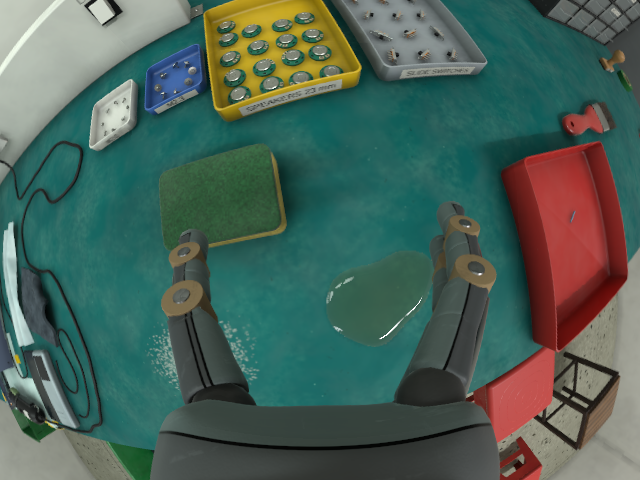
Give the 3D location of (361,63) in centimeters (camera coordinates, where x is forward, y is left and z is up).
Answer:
(20.6, -4.1, 17.4)

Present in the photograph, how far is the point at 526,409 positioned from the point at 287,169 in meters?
0.920

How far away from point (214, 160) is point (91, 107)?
26.7 cm

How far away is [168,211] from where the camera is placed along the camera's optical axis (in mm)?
168

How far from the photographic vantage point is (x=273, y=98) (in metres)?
0.187

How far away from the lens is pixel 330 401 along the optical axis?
0.191 meters

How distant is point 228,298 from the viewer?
19.6 centimetres

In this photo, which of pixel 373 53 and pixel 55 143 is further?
pixel 55 143

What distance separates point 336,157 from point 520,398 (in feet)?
2.710

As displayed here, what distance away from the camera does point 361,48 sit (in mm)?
207

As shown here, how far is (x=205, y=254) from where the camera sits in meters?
0.109

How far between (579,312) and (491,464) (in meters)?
0.319

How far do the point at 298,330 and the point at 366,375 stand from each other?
0.233ft

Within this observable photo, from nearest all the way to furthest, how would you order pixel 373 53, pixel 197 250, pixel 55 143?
pixel 197 250 < pixel 373 53 < pixel 55 143

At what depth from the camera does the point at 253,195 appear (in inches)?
6.60

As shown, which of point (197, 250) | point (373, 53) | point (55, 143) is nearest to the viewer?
point (197, 250)

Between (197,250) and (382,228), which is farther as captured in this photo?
(382,228)

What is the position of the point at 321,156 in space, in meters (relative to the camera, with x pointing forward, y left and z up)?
(0.201, -0.001, 0.069)

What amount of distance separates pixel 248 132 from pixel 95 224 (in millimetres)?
200

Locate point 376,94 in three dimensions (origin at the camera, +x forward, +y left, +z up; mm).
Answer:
(204, -52, 135)

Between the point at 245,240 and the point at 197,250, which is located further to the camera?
the point at 245,240

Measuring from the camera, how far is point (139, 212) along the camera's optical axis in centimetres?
20.1

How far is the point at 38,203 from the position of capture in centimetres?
20.5
